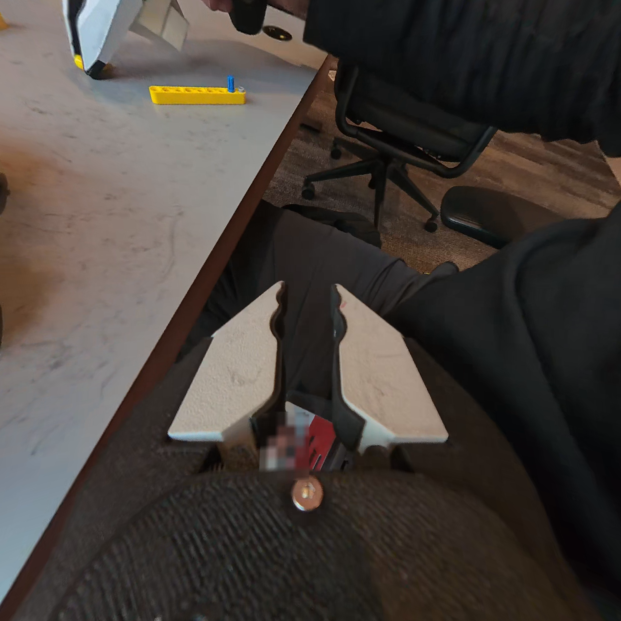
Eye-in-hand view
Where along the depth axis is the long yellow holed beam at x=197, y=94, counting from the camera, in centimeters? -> roughly 19.9 cm
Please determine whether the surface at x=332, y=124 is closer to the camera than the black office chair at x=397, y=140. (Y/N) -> N
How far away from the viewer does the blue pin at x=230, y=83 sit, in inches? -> roughly 8.1 in
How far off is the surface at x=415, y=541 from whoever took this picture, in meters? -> roughly 0.044 m
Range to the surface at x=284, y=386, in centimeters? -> roughly 8.5 cm
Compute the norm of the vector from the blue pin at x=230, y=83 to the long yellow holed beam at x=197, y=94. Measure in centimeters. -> roughly 2.8 cm
